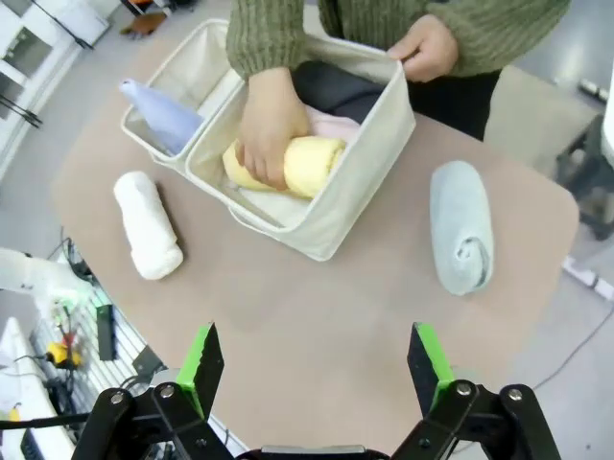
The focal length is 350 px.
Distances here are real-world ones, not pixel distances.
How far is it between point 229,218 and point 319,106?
0.242 metres

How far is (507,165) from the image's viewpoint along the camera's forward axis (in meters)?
0.462

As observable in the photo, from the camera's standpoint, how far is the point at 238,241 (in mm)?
574

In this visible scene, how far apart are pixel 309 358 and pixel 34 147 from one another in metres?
3.811

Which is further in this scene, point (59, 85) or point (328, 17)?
point (59, 85)

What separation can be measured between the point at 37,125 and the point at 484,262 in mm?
4216

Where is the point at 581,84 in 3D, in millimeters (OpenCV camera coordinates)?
(1422, -795, 1270)

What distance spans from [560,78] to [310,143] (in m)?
1.714

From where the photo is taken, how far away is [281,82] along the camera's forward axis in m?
0.444

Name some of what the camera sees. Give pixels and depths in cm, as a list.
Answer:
- pink roll (337, 125): 48.0 cm
- yellow roll (297, 163): 45.6 cm

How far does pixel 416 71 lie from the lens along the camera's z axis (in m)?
0.407

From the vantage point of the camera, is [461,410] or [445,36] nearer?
[461,410]

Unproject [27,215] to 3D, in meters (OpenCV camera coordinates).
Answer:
(-2.531, -0.207, 2.419)

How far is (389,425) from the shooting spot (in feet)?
1.386

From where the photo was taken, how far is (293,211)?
0.551 meters

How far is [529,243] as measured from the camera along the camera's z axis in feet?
1.392

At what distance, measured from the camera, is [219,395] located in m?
0.511

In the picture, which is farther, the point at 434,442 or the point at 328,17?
the point at 328,17
